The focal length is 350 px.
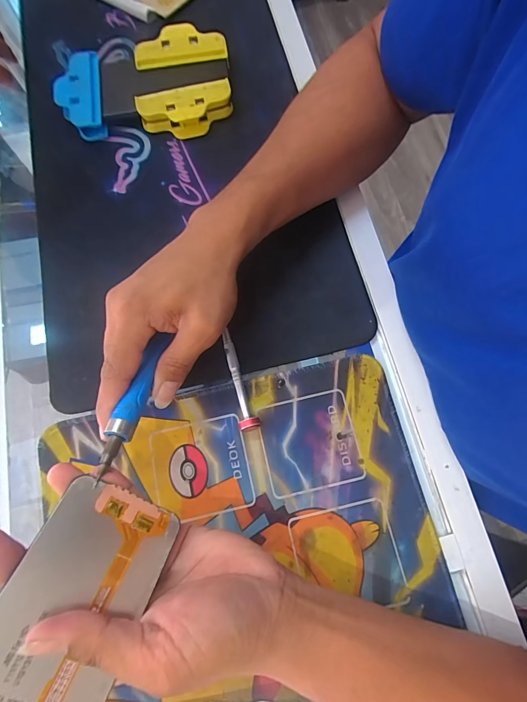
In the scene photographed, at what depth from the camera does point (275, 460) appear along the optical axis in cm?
29.4

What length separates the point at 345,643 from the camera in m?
0.205

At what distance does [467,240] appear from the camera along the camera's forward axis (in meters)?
0.202

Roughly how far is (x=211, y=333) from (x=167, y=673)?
0.595 ft

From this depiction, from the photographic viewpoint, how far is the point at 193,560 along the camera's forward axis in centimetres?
22.6

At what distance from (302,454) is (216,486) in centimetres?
7.5

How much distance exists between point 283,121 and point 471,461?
0.317 m

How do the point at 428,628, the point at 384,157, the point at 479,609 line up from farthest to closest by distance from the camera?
the point at 384,157, the point at 479,609, the point at 428,628

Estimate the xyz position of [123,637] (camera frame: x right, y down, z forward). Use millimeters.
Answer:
(-69, 140, 174)

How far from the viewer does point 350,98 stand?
11.47 inches

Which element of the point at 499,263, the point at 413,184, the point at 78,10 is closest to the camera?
the point at 499,263

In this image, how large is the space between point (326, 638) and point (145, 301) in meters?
0.232

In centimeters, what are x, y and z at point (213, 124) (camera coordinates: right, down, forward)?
(-5.5, -24.9, 39.0)

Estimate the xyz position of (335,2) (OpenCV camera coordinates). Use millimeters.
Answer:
(412, -1994, 2020)

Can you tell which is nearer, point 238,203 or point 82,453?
point 238,203

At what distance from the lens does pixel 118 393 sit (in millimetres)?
240

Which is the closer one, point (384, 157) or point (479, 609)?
point (479, 609)

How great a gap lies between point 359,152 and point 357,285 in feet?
0.386

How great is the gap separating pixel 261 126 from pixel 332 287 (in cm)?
20.6

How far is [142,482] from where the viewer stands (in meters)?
0.292

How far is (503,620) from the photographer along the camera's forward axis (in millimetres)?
259

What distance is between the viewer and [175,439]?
0.299 meters

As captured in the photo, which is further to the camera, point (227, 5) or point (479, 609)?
point (227, 5)
